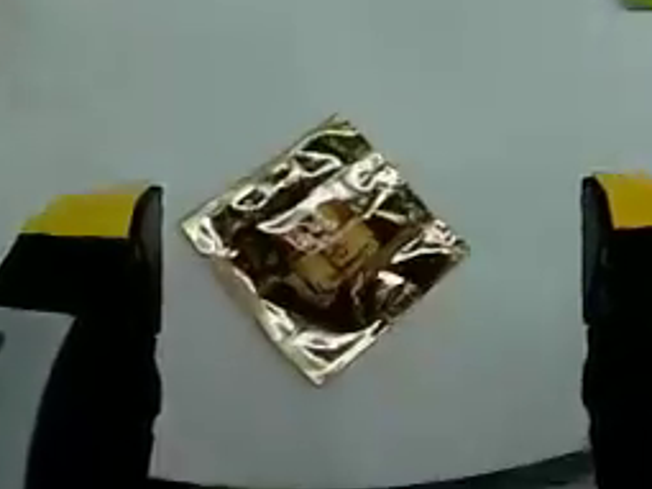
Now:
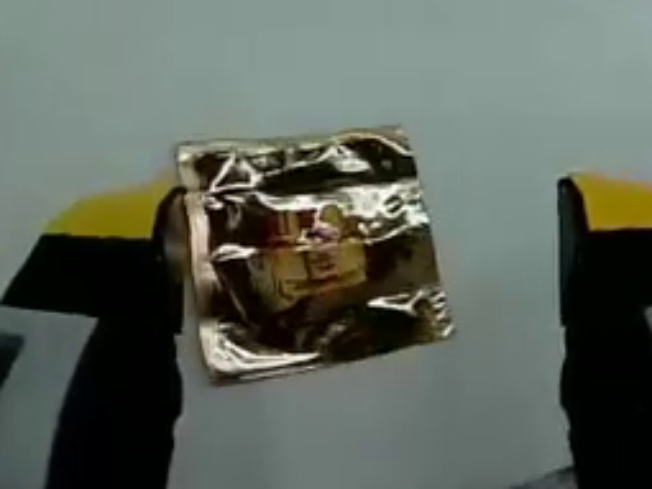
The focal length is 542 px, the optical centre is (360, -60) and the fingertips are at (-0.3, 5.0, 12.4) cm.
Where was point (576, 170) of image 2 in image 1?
[601, 172]
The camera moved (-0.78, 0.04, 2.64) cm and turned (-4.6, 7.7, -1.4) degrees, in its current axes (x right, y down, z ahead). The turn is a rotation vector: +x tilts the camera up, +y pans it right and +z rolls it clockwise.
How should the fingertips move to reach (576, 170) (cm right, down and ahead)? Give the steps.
In image 1: (601, 172)
Lens distortion: too large to triangulate
Depth by eye ≈ 15.2 cm
Right of the camera ≈ 6.9 cm
Down from the camera ≈ 7.3 cm
From the fingertips = (right, down, depth) - fingertips = (6.9, 7.3, 15.2) - (-0.3, 5.0, 12.4) = (7.2, 2.3, 2.8) cm
Would closing now pinch that exact spot? no
